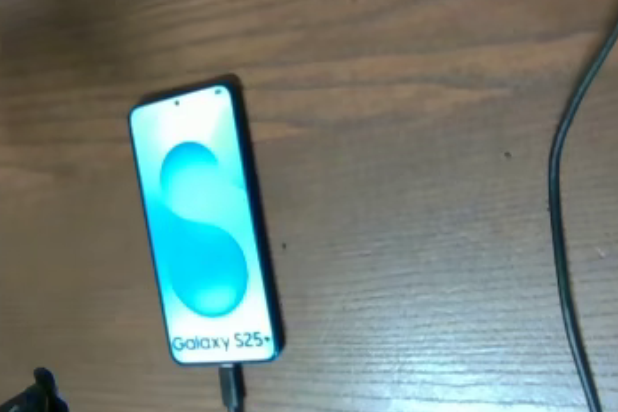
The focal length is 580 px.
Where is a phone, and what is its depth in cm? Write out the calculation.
Location: (190, 139)
Edge pixels: (182, 87), (229, 362)
Size in pixels = √((229 − 182)² + (362 − 87)²) = 279 px
True size ≈ 15.9 cm
Depth = focal length × true size ÷ size in pixels = 580 × 15.9 ÷ 279 = 33.1 cm
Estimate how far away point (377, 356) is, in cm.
30.8
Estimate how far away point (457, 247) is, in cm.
28.8
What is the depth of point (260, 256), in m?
0.319
